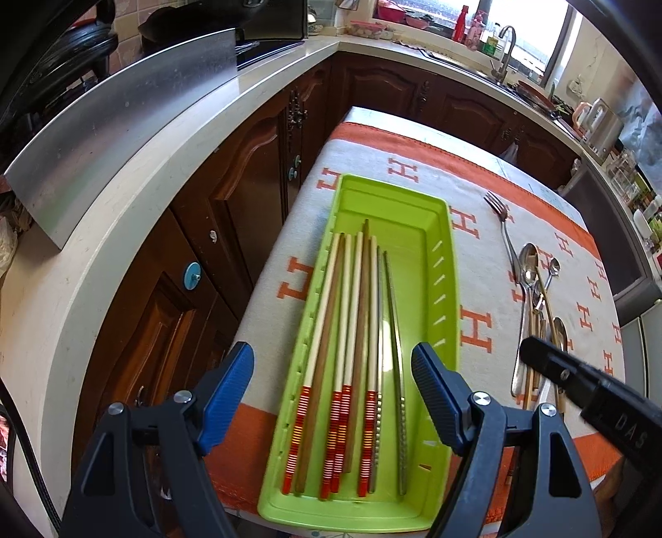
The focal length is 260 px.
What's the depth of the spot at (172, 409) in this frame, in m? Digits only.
0.06
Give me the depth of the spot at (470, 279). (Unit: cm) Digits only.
26
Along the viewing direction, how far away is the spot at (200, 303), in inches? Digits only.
13
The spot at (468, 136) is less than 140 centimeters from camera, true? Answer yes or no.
yes
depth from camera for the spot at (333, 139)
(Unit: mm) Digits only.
361
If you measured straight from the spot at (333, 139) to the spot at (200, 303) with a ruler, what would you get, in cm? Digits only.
33
